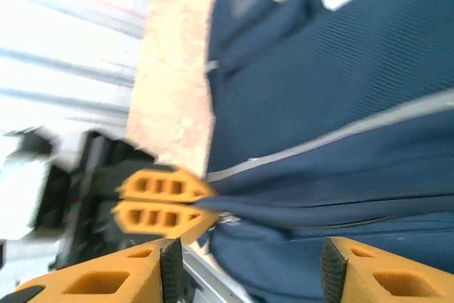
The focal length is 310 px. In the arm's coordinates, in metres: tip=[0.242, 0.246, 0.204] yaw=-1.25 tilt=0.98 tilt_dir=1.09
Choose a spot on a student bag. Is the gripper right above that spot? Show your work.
Student bag: pixel (377, 95)
Where the gripper would land: (386, 228)
Error right in the picture ~ -0.005 m
Error up in the picture ~ 0.074 m
Picture right, in the arm's axes = (cos(yaw), sin(yaw)) = (cos(-1.25), sin(-1.25)) = (0.315, -0.949)
Picture up, in the arm's axes = (-sin(yaw), cos(yaw)) = (0.949, 0.315)
Move = error right * picture right + error up * picture up = -0.005 * (0.315, -0.949) + 0.074 * (0.949, 0.315) = (0.069, 0.028) m
Goal = tip + move = (0.242, 0.246) + (0.069, 0.028) = (0.311, 0.274) m
Distance to move = sqrt(0.069**2 + 0.028**2) = 0.074 m
Lined up (within 0.02 m)? 0.074 >= 0.02, so no
